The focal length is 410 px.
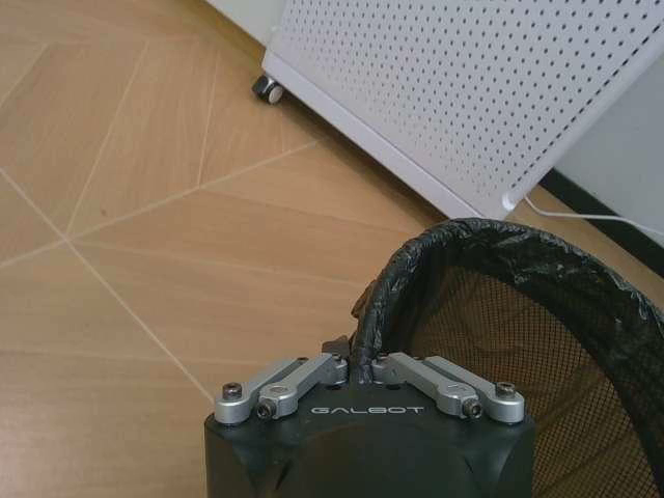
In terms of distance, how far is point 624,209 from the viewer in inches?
39.95

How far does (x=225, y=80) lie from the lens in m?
0.832

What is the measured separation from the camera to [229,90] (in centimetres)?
81.3

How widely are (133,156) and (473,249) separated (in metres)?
0.542

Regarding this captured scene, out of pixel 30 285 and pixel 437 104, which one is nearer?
pixel 30 285

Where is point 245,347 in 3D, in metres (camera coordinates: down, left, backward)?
(0.109, 0.104, -0.475)

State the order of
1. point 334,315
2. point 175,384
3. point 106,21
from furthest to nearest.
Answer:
1. point 106,21
2. point 334,315
3. point 175,384

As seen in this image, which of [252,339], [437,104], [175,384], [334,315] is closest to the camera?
[175,384]

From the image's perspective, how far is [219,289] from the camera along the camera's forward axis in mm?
510

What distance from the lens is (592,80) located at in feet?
1.702

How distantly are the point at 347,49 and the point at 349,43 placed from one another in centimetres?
1.1

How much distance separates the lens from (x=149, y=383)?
1.345ft

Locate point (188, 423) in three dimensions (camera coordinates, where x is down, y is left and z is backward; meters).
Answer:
(0.168, 0.144, -0.400)

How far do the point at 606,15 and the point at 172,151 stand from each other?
2.009ft

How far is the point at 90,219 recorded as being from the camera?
19.82 inches

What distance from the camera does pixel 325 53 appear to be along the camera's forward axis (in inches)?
28.20

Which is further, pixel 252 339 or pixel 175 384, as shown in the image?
pixel 252 339

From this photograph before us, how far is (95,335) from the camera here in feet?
1.374

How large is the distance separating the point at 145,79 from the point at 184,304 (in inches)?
18.97

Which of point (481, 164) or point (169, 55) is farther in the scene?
point (169, 55)

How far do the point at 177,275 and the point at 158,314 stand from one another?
0.060 metres

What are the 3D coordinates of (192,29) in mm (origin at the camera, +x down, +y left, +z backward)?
(-510, 323, -920)

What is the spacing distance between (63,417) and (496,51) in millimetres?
669
